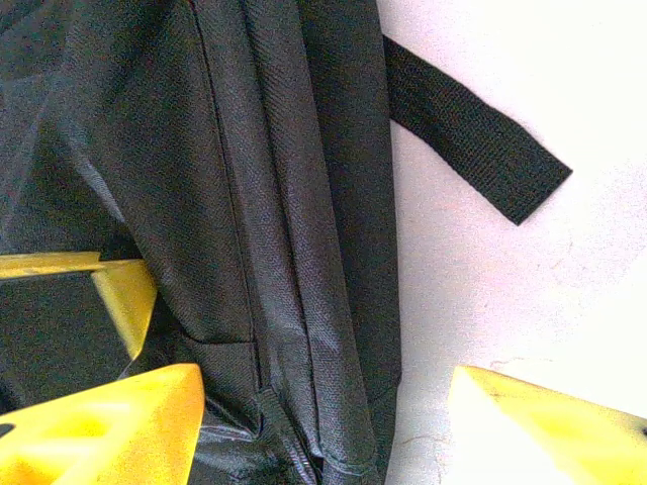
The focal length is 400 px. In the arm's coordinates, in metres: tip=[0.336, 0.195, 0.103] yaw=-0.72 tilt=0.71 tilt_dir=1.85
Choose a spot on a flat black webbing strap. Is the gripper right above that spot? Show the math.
Flat black webbing strap: pixel (475, 152)
Where the gripper would land: (452, 305)
Error right in the picture ≈ 0.008 m
Error up in the picture ≈ 0.062 m
Picture right, in the arm's axes = (cos(yaw), sin(yaw)) = (cos(-0.72), sin(-0.72)) = (0.752, -0.659)
Picture up, in the arm's axes = (-sin(yaw), cos(yaw)) = (0.659, 0.752)
Move = error right · picture right + error up · picture up = 0.008 · (0.752, -0.659) + 0.062 · (0.659, 0.752) = (0.047, 0.041) m
Goal = tip + move = (0.336, 0.195) + (0.047, 0.041) = (0.383, 0.236) m
Distance to move = √(0.047² + 0.041²) = 0.062 m
Lined up (within 0.02 m)? 0.062 ≥ 0.02, so no
